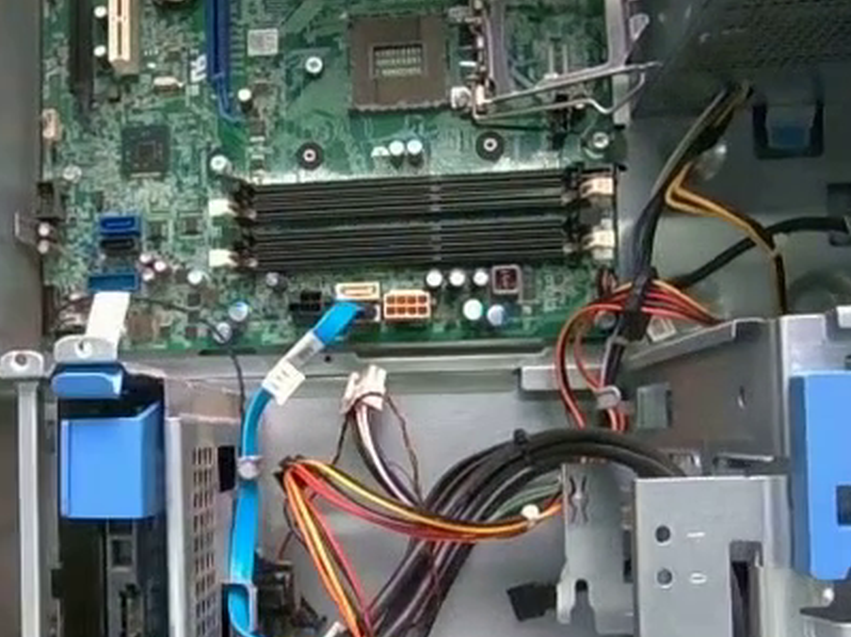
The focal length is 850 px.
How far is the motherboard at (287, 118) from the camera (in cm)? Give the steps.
True size ≈ 24.4 cm
Endpoints: (41, 118), (619, 118)
Apparent size = 619 - 41 = 578 px
Distance from the camera = focal length · true size / apparent size = 850 · 24.4 / 578 = 35.9 cm
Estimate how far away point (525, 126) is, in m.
0.344
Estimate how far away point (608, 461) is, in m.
0.276
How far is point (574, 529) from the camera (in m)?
0.298
